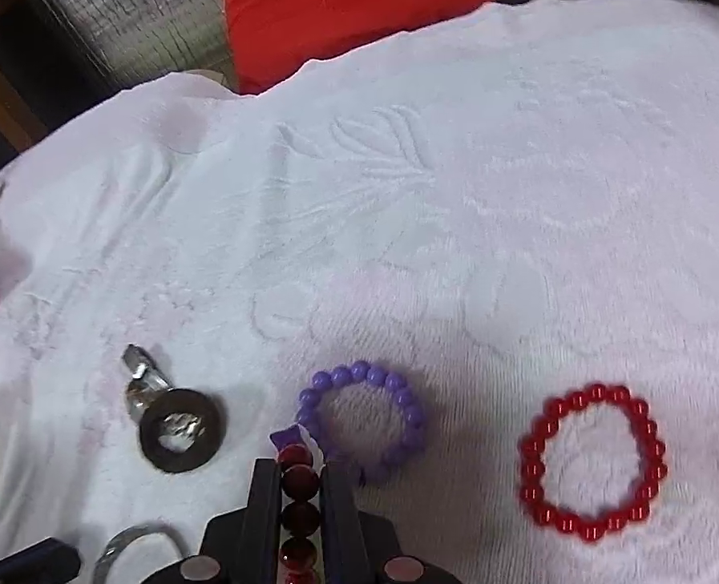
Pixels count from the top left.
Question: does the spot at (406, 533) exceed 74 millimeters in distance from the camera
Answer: yes

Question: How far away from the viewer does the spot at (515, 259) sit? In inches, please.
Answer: 9.1

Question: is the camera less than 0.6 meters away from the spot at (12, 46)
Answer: no

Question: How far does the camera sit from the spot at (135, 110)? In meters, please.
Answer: 0.567

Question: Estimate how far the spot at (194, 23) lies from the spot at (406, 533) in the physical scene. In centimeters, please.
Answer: 99.9

